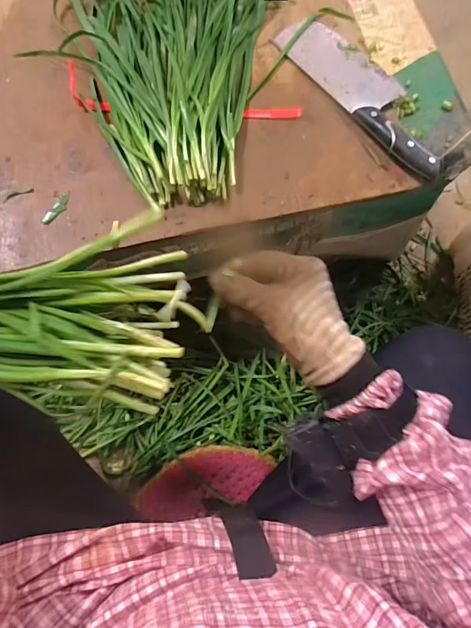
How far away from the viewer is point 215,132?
433 mm

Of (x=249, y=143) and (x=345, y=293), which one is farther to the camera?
(x=345, y=293)

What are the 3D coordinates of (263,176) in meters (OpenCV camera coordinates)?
(0.032, -0.160, 0.452)

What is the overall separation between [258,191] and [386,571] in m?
0.39

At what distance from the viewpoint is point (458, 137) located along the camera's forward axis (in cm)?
47.1

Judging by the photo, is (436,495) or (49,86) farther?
(49,86)

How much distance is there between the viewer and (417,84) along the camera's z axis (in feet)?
1.64

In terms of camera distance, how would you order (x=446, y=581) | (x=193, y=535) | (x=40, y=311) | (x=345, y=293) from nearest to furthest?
(x=40, y=311), (x=446, y=581), (x=193, y=535), (x=345, y=293)

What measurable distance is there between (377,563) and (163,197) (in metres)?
0.41

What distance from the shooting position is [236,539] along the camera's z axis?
0.34 m

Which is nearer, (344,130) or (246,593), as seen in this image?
(246,593)

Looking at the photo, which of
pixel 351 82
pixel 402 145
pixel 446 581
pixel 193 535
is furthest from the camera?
pixel 351 82

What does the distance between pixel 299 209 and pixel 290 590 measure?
1.161 feet

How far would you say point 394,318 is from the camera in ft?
2.41

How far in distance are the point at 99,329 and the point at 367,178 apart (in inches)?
13.56

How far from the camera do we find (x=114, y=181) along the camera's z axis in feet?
1.46

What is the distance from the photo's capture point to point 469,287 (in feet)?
2.43

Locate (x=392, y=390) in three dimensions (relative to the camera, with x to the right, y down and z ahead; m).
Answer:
(0.121, 0.059, 0.298)

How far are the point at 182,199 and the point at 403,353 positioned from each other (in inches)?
11.89

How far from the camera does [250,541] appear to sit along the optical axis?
337 mm

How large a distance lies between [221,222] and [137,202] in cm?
9.6

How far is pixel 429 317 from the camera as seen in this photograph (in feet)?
2.47

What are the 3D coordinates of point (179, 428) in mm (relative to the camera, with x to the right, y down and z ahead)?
(-94, 195, 659)
